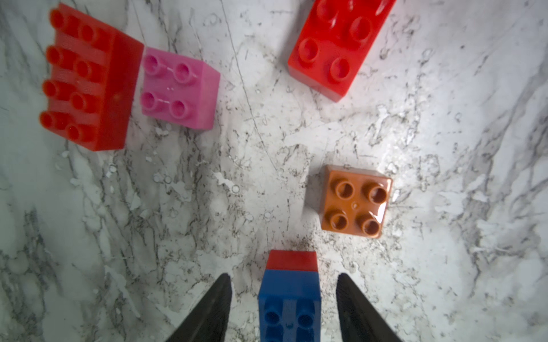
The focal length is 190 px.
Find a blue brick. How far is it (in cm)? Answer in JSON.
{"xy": [290, 297], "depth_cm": 9.0}
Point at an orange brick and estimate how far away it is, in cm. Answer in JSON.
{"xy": [356, 189], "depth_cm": 9.6}
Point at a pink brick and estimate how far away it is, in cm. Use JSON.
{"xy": [181, 81], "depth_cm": 9.1}
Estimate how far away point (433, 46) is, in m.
0.10
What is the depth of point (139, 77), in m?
0.11
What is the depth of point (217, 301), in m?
0.08
